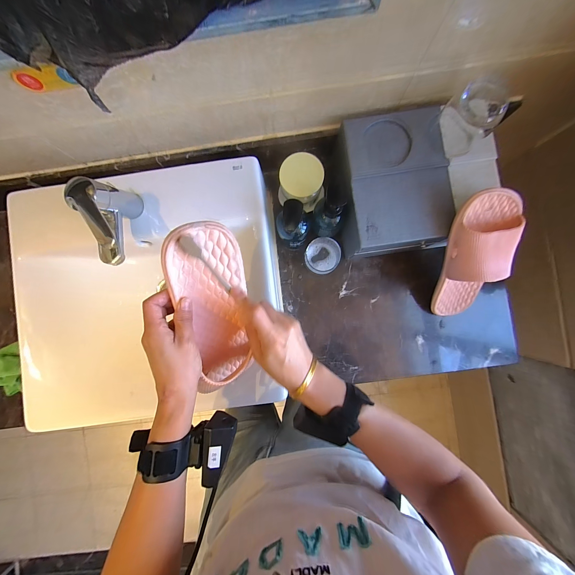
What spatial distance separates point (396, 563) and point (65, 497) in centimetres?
189.9

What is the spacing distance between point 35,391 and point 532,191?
129.6 cm

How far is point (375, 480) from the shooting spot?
0.328 meters

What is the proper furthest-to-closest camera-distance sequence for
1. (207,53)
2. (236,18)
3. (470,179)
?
(470,179) > (207,53) > (236,18)

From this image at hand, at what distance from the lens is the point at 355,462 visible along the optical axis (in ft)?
1.120

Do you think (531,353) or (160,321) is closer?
(160,321)

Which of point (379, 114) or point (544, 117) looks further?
point (544, 117)

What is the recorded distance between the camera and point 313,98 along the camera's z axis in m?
0.395

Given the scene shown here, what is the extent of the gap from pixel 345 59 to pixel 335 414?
1.519 feet

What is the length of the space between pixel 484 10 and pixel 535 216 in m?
0.651

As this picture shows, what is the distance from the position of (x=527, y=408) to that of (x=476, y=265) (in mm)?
746

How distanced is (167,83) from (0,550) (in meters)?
2.114

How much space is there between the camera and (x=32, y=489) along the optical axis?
1.233m

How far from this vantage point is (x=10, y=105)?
1.098 feet

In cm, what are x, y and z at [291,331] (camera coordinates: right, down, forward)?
(0.4, 4.9, 27.3)

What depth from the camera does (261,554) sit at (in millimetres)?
201

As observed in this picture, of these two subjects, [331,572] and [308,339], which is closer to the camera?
[331,572]

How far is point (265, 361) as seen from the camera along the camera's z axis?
0.886 feet

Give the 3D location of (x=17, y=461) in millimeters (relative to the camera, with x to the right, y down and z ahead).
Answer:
(-1362, 881, 1242)

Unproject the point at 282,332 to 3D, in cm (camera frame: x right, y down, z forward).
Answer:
(-0.5, 4.9, 26.5)

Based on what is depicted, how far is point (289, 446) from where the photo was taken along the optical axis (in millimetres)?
402

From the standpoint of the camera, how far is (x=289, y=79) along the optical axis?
0.358m

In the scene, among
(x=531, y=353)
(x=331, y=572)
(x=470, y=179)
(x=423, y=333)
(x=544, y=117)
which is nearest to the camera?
(x=331, y=572)
